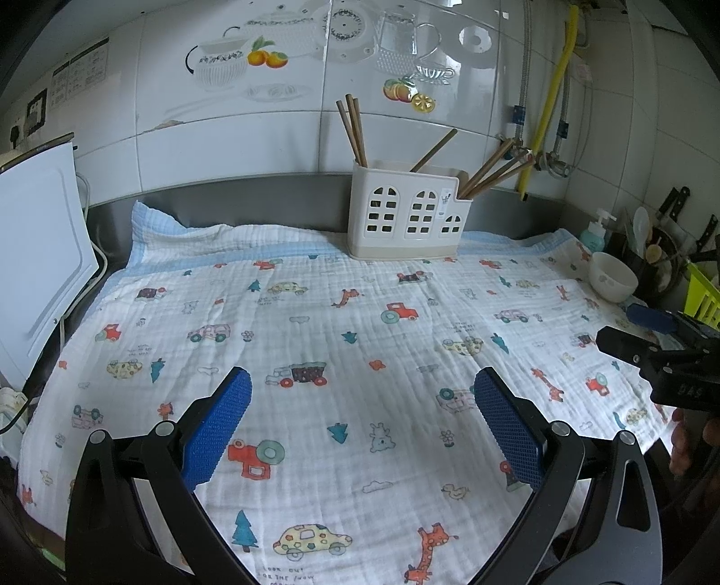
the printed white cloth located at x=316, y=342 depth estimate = 27.6 cm.
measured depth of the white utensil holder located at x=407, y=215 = 39.1 cm.
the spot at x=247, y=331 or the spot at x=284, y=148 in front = The spot at x=247, y=331.
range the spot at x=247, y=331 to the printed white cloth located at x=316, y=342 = 7.7 cm.
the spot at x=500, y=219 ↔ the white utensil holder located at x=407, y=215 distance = 29.6 cm.
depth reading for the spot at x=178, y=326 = 26.7 cm.
